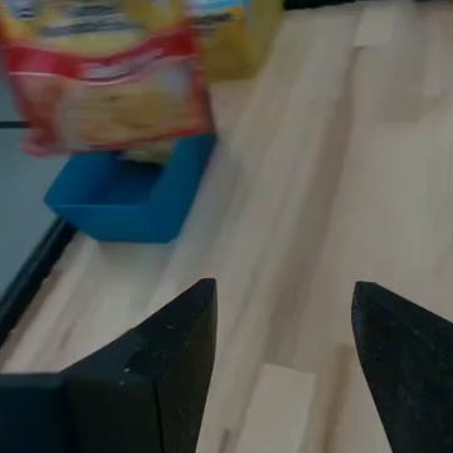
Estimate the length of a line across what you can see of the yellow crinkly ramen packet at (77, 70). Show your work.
True span: about 14.6 cm
Edges: (10, 81), (196, 53)
Span in the image = sqrt((196 - 10)^2 + (81 - 53)^2) = 188 px
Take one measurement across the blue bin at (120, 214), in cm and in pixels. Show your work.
True span: about 14.1 cm
Edges: (52, 209), (197, 186)
Span in the image = sqrt((197 - 52)^2 + (209 - 186)^2) = 147 px
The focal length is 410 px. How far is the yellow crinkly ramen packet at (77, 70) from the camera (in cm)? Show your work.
Distance = focal length * true span / span in the image = 410 * 14.6 / 188 = 31.8 cm
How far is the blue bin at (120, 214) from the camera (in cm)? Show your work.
Distance = focal length * true span / span in the image = 410 * 14.1 / 147 = 39.3 cm
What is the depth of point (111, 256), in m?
0.41
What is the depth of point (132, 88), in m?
0.31
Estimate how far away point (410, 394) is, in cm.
7.5
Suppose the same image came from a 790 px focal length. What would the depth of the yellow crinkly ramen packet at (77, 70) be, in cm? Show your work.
Distance = focal length * true span / span in the image = 790 * 14.6 / 188 = 61.4 cm
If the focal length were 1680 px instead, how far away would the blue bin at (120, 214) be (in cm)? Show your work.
Distance = focal length * true span / span in the image = 1680 * 14.1 / 147 = 161.1 cm
